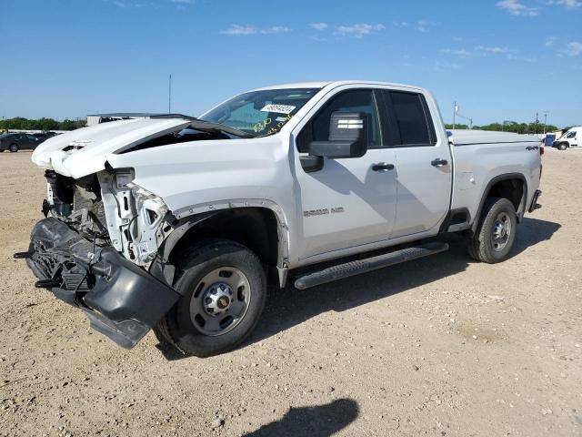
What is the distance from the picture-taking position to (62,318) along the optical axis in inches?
175

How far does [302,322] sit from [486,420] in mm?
1790

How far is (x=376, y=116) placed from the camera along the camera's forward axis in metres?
4.91

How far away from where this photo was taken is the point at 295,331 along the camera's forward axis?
439 cm

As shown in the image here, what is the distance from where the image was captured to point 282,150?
13.1 ft

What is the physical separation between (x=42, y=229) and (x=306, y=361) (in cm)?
255

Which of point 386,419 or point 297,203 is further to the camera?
point 297,203

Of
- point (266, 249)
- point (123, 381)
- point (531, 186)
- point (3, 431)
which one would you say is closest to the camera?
point (3, 431)

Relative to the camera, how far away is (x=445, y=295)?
17.6 ft

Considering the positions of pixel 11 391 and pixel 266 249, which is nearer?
pixel 11 391

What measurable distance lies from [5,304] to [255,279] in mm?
2433

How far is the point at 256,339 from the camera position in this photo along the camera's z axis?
4230 mm

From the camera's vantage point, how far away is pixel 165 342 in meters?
4.09

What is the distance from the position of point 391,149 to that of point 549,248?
12.8 ft

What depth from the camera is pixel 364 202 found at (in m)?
4.57

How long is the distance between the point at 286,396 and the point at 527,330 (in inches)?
95.9

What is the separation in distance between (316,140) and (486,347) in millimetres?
2187

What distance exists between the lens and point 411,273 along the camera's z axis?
6.09 m

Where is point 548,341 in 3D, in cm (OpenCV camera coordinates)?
(217, 104, 435)

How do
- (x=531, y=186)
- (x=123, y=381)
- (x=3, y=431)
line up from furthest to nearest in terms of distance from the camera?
(x=531, y=186)
(x=123, y=381)
(x=3, y=431)

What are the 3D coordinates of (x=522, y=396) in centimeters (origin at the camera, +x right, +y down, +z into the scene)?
(157, 121, 350)

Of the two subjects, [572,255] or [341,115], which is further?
[572,255]

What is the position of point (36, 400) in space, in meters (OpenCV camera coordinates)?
(-1.60, 1.14, 3.25)
